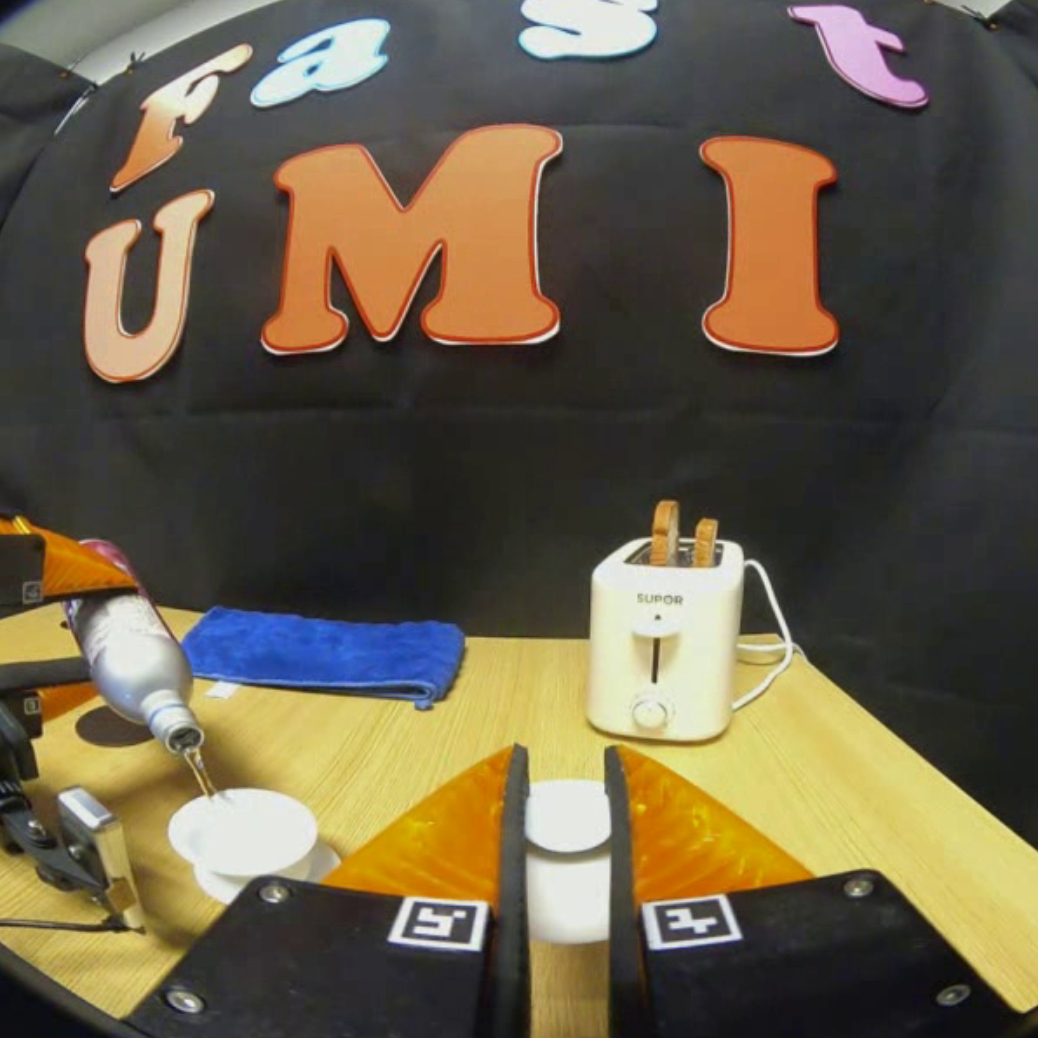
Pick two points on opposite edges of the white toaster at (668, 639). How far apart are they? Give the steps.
Actual span ≈ 11.9 cm
Edge pixels: (589, 636), (735, 642)
Span in the image = √((735 - 589)² + (642 - 636)²) = 146 px
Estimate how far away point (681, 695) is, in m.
0.414
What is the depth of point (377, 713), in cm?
48.9
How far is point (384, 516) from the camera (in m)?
0.657
